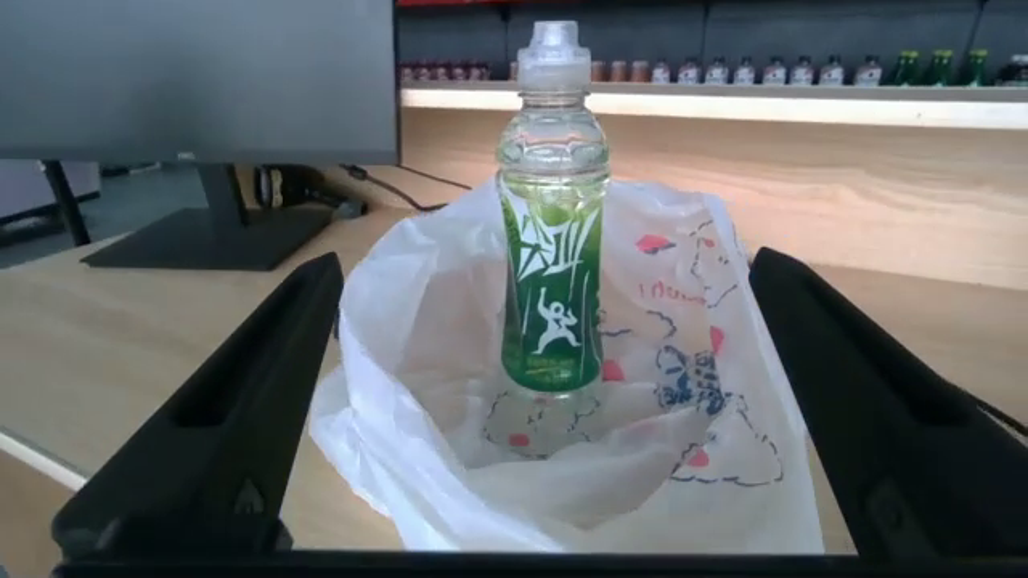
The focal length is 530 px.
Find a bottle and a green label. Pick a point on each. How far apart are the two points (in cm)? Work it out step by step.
Bottle: pixel (543, 415), depth: about 37.2 cm
Green label: pixel (551, 354), depth: about 36.7 cm
Difference across the image: about 4.4 cm
Depth difference = 37.2 - 36.7 = 0.5 cm
Straight-line distance = sqrt(difference across the image^2 + depth difference^2) = sqrt(4.4^2 + 0.5^2) = 4.4 cm
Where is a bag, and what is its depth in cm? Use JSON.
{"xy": [691, 482], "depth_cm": 30.0}
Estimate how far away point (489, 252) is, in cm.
37.8
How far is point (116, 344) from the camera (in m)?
0.507
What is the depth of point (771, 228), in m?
0.624
